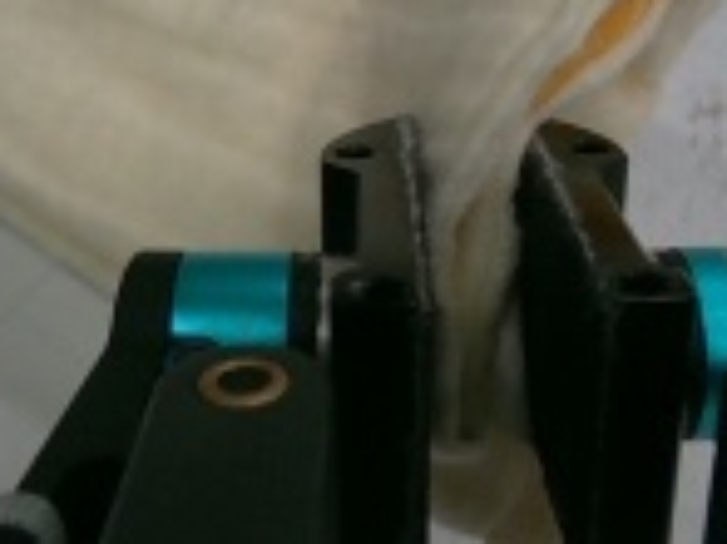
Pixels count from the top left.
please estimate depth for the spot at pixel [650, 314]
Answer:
7.7 cm
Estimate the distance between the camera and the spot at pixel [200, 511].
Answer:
5.8 cm
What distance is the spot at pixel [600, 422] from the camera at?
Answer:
8.0 cm
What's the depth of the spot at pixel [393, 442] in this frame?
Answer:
7.9 cm
